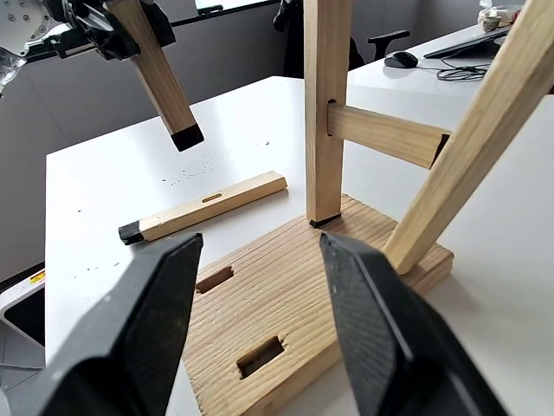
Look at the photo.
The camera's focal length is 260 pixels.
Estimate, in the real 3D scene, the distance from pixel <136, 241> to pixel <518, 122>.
about 0.366 metres

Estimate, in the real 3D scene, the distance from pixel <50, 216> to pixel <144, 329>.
about 0.495 metres

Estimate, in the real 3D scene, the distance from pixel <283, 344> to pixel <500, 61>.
about 0.197 metres

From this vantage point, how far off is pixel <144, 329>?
about 0.061 metres

